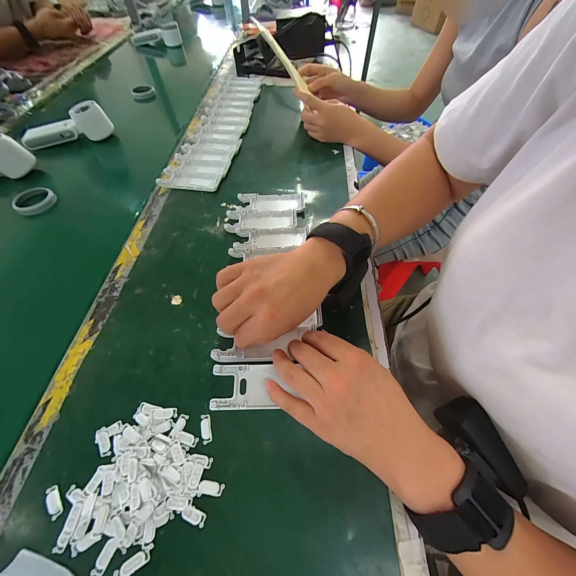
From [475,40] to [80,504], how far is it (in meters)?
0.831

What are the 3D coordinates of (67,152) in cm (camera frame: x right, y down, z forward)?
(-46.9, -28.9, 53.1)

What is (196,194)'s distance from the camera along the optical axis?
418 mm

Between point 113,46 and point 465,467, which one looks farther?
point 113,46

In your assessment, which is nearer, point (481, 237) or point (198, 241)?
point (481, 237)

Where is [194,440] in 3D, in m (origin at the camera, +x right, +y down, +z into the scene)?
(-0.082, 0.134, 0.220)

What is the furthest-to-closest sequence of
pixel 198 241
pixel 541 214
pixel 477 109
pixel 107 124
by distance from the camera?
pixel 107 124, pixel 198 241, pixel 477 109, pixel 541 214

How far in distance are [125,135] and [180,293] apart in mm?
1448

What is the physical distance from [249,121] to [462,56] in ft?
1.384

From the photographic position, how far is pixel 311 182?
454 millimetres

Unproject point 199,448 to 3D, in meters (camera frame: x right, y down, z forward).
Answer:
(-0.077, 0.140, 0.217)

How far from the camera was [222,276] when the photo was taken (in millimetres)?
234

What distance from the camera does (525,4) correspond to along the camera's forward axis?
35.2 centimetres

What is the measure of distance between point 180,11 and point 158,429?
2.252 metres

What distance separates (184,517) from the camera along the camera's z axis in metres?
0.191

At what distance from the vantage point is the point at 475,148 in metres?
0.219

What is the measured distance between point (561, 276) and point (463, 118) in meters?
0.166

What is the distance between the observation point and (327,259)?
8.90 inches

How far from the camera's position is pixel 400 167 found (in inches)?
10.44

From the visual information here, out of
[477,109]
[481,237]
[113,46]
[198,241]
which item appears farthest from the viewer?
[113,46]

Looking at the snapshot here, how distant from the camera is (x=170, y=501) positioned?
0.195 metres

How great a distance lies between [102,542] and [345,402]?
0.206m

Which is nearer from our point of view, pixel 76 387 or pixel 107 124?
pixel 76 387
